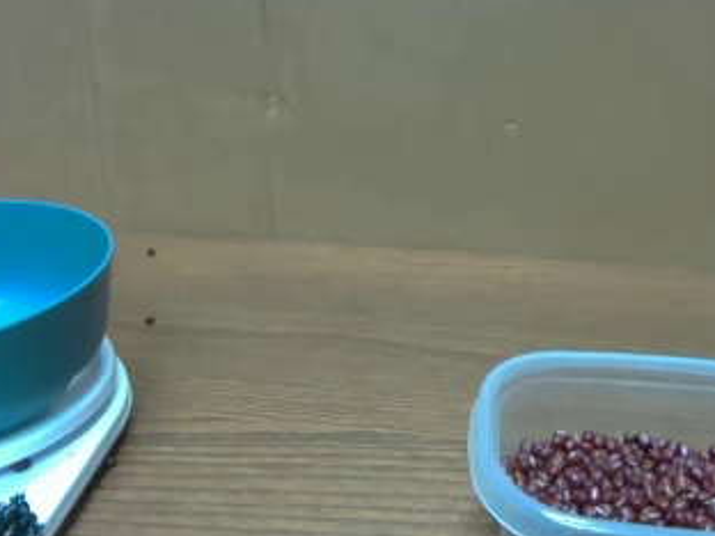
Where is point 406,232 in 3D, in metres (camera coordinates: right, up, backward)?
(0.043, 0.030, -0.628)

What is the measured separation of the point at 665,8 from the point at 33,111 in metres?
0.509

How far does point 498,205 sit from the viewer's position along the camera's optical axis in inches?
23.83

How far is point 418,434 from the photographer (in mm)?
404

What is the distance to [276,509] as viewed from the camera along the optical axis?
0.355 metres

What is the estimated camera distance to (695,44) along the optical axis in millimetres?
530

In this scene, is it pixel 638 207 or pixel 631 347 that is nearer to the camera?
pixel 631 347

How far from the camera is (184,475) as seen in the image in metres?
0.377

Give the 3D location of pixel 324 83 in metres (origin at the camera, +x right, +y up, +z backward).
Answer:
(-0.025, 0.145, -0.588)

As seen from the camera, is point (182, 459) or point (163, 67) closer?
point (182, 459)

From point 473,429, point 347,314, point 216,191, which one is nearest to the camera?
point 473,429

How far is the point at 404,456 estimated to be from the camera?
0.388 metres

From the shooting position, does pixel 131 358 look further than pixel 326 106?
No

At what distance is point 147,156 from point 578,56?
0.359m

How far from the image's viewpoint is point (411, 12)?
1.822ft

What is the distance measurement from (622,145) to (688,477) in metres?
0.322

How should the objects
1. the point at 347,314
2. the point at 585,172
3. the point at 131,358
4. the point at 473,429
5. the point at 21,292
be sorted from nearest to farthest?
1. the point at 473,429
2. the point at 21,292
3. the point at 131,358
4. the point at 347,314
5. the point at 585,172

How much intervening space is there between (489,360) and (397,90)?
0.763ft

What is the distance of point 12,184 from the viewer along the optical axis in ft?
2.200

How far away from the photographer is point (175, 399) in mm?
435

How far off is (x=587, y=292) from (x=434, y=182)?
151mm

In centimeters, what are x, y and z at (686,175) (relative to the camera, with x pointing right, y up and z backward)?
(26.0, 7.3, -56.9)

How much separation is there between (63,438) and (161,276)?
233 millimetres
